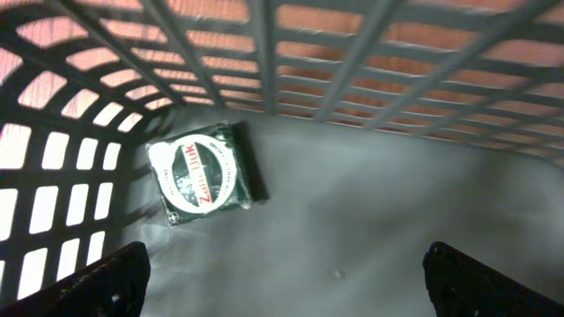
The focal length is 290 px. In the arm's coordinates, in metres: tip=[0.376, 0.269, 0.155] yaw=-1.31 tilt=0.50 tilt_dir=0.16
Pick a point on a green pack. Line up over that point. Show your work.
Green pack: pixel (195, 158)
Where the gripper would land: (273, 210)
Gap right in the picture ~ -0.057 m
Gap up in the picture ~ 0.038 m
Picture right, in the arm's axes = (cos(yaw), sin(yaw)) = (cos(-1.31), sin(-1.31)) = (0.258, -0.966)
Picture up, in the arm's axes = (-sin(yaw), cos(yaw)) = (0.966, 0.258)
Move = gap right * picture right + gap up * picture up = -0.057 * (0.258, -0.966) + 0.038 * (0.966, 0.258) = (0.022, 0.065) m
New position = tip + move = (0.376, 0.269) + (0.022, 0.065) = (0.398, 0.334) m
Distance to move = sqrt(0.022**2 + 0.065**2) = 0.069 m
Lined up to begin with (within 0.02 m)? 0.069 >= 0.02, so no
